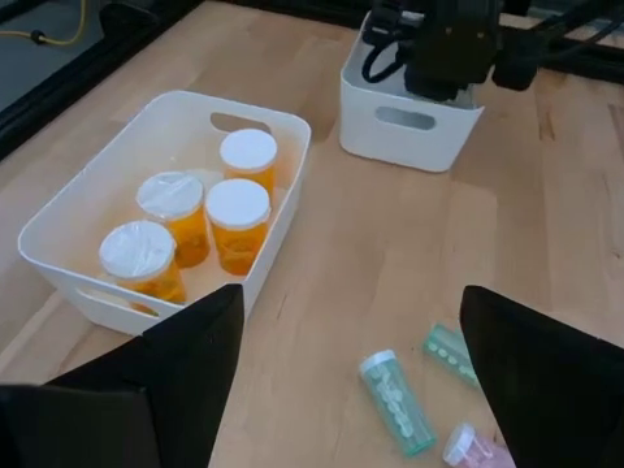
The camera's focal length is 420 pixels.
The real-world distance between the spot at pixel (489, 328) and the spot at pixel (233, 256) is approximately 0.248 meters.
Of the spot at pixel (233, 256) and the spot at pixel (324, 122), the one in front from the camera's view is the spot at pixel (233, 256).
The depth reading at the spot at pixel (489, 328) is 0.090 meters.
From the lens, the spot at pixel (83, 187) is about 0.292 meters away.
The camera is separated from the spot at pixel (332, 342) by 0.307 meters.
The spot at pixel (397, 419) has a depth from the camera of 0.259 meters.
